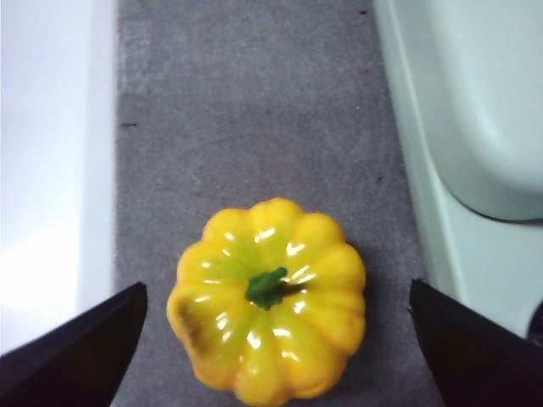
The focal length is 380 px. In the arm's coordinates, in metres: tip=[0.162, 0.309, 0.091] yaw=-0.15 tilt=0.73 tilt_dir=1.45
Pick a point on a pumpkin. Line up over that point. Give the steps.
Pumpkin: at (267, 297)
Where the gripper would land: (281, 298)
Gap right in the picture ~ -0.005 m
Gap up in the picture ~ 0.000 m
Picture right, in the arm's axes = (cos(yaw), sin(yaw)) = (cos(-0.15), sin(-0.15)) = (0.989, -0.149)
Picture up, in the arm's axes = (-sin(yaw), cos(yaw)) = (0.149, 0.989)
Move = gap right * picture right + gap up * picture up = -0.005 * (0.989, -0.149) + 0.000 * (0.149, 0.989) = (-0.005, 0.001) m
Goal = tip + move = (0.162, 0.309) + (-0.005, 0.001) = (0.157, 0.310) m
Length of the move = sqrt((-0.005)**2 + 0.001**2) = 0.005 m
Already lined up (within 0.02 m)? 0.005 < 0.02, so yes
